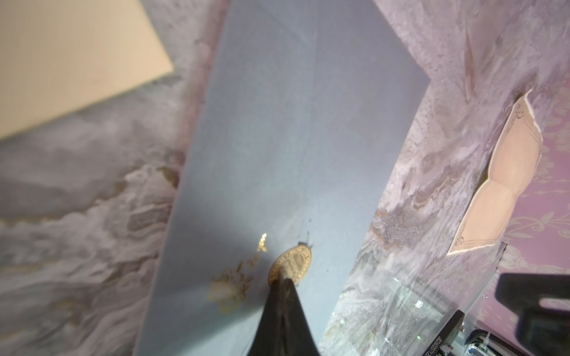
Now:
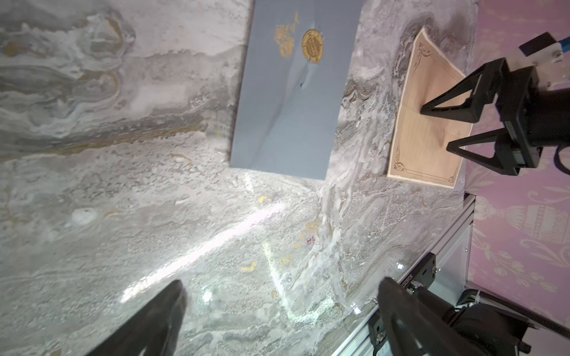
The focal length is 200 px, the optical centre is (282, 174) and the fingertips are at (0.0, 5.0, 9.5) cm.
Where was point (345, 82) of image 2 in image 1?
[441, 171]
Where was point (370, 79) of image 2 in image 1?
[465, 159]
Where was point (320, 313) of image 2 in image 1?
out of view
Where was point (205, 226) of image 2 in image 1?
out of view
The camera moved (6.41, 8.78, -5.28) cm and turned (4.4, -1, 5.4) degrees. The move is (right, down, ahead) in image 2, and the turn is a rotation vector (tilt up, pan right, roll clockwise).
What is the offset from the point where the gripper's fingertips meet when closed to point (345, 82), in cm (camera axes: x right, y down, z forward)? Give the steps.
In image 1: (441, 171)
Lens distortion: small
Corrected for the turn = (441, 171) rotated by (-4.4, 1, -5.4) degrees = (446, 171)
Parallax in x = 446 - 345 = 101 px
Pixels from centre = 446 - 282 = 164 px
Depth = (focal length × move right - pixels from centre × move ahead) / parallax = (200 × 6.41 - 164 × (-5.28)) / 101 = (1282 - (-865.92)) / 101 = 2147.92 / 101 = 21.3 cm
Right of the camera ≈ 6.7 cm
Down from the camera ≈ -9.3 cm
Offset = (right, down, depth) - fingertips = (6.7, -9.3, 21.3) - (0.0, 5.0, 9.5) = (6.7, -14.3, 11.8) cm
If I closed now, would that point be between the fingertips? no
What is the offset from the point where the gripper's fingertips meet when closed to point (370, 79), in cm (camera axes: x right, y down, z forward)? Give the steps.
In image 1: (465, 159)
Lens distortion: small
Corrected for the turn = (465, 159) rotated by (-4.4, 1, -5.4) degrees = (469, 157)
Parallax in x = 469 - 370 = 99 px
Pixels from centre = 469 - 282 = 187 px
Depth = (focal length × move right - pixels from centre × move ahead) / parallax = (200 × 6.41 - 187 × (-5.28)) / 99 = (1282 - (-987.36)) / 99 = 2269.36 / 99 = 22.9 cm
Right of the camera ≈ 10.1 cm
Down from the camera ≈ -10.3 cm
Offset = (right, down, depth) - fingertips = (10.1, -10.3, 22.9) - (0.0, 5.0, 9.5) = (10.1, -15.3, 13.4) cm
If I closed now, would that point be between the fingertips? no
